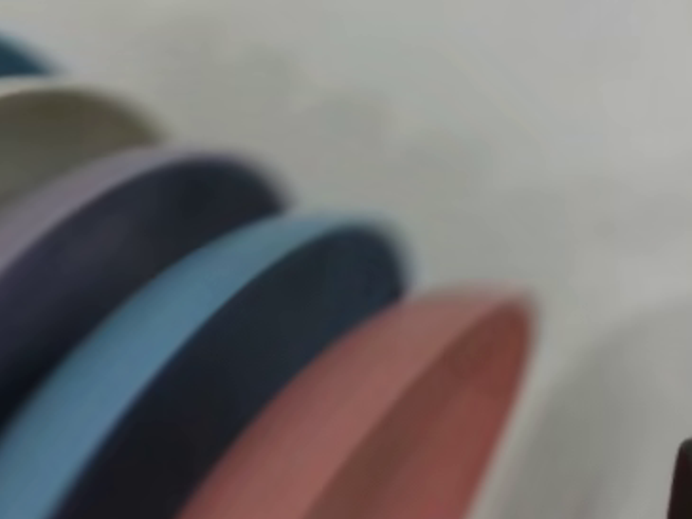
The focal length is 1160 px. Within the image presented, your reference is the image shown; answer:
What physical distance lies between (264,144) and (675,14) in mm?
164

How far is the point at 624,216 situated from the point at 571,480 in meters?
0.097

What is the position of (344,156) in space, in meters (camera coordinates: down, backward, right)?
(-0.039, -0.434, -0.001)

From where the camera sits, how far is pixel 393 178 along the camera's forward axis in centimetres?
43.1

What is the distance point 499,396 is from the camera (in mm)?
298

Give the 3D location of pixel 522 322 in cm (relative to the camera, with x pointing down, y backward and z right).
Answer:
(1.5, -27.5, 4.2)

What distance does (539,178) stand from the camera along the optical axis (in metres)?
0.428

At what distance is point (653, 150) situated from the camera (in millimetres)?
429

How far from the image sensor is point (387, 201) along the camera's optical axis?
42.8cm

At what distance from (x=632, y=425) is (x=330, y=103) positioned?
16.2 cm

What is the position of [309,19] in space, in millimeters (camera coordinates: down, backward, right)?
(-94, -453, -14)

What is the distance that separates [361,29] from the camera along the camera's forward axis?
17.74 inches

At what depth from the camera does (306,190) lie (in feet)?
1.413

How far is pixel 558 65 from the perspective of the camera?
44.1 cm

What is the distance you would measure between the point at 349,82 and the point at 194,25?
6.6 cm

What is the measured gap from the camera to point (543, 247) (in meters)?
0.420

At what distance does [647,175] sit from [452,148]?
7.1cm

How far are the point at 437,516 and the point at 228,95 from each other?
0.206m
